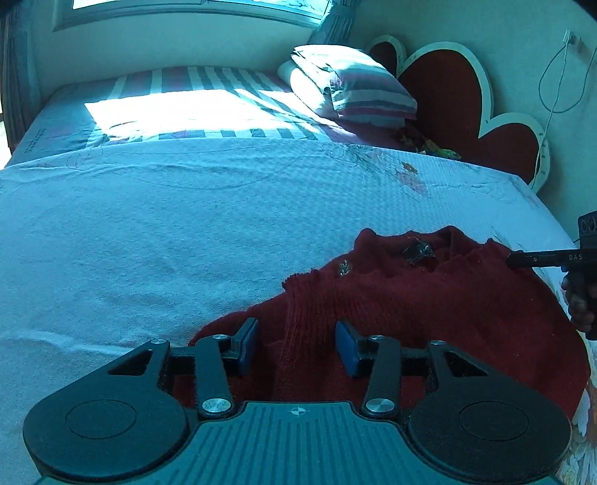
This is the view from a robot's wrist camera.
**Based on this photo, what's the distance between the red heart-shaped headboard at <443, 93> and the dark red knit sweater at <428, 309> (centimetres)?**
About 146.9 cm.

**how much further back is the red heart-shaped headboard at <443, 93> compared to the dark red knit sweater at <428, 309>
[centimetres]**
About 95.3 cm.

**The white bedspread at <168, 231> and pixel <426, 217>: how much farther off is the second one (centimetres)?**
About 12.5 cm.

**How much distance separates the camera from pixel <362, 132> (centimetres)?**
About 113.4 cm.

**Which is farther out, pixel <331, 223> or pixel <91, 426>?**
Pixel <331, 223>.

